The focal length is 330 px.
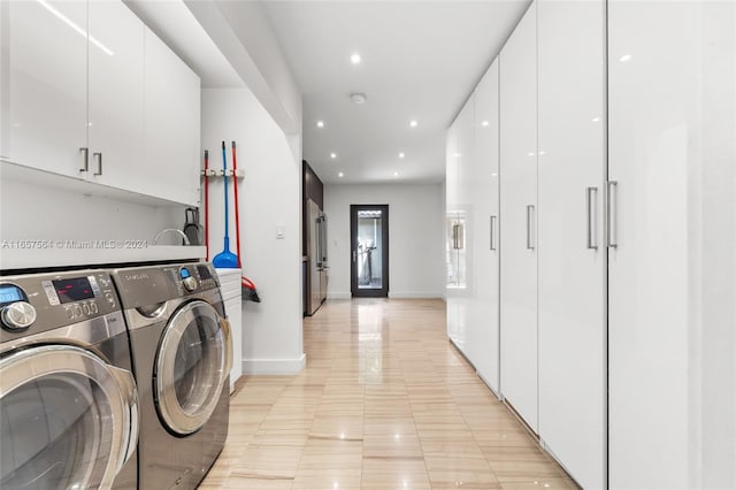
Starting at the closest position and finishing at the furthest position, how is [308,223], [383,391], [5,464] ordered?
[5,464] → [383,391] → [308,223]

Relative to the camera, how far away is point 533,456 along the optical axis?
5.75 feet

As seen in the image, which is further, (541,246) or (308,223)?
(308,223)

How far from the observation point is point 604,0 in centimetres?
126

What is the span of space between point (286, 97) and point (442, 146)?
9.11 feet

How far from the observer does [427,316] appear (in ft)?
18.2

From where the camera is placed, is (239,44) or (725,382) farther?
(239,44)

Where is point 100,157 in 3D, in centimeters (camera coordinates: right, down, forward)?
(-139, -46, 174)

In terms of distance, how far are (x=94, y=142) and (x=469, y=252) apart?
108 inches

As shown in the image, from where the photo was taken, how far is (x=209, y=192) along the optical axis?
294 cm

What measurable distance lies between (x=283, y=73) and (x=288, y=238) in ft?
4.33

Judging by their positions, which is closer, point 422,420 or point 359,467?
point 359,467

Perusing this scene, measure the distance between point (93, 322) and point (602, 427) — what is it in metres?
1.79

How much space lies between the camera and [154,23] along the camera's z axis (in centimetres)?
209

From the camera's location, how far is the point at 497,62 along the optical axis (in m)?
2.37

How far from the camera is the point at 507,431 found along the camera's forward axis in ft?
6.55

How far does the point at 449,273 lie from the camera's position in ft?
13.4

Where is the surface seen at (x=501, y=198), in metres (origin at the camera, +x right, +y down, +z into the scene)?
(0.91, -0.32, 2.28)

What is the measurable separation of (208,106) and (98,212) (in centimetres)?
135

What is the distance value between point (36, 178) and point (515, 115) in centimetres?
259

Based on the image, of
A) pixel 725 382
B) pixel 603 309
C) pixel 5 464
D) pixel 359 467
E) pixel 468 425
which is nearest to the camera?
pixel 5 464

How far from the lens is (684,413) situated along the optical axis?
0.95 metres

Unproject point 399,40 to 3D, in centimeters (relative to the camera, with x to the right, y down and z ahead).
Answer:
(22, -139, 229)
